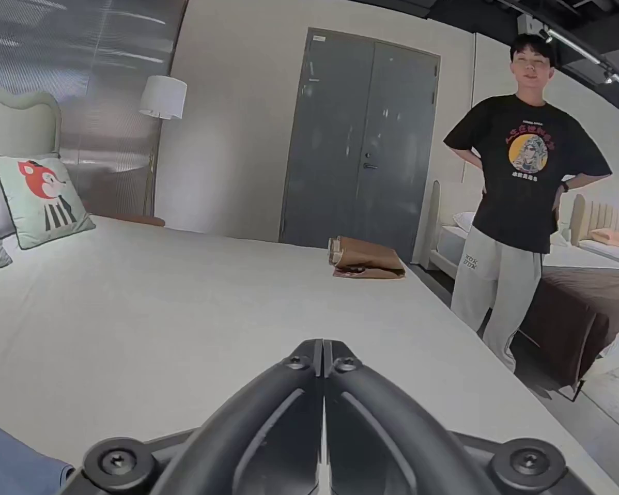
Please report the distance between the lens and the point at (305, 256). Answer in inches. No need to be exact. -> The camera is 48 inches from the point at (305, 256).
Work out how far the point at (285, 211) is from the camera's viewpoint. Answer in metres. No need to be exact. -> Approximately 2.93 metres.
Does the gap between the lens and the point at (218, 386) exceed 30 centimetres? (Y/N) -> Y.
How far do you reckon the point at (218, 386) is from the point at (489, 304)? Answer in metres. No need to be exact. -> Around 1.15 metres, point to point.
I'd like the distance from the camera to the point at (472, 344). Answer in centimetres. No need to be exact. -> Close to 64 centimetres.
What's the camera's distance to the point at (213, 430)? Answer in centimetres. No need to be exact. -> 6 centimetres.
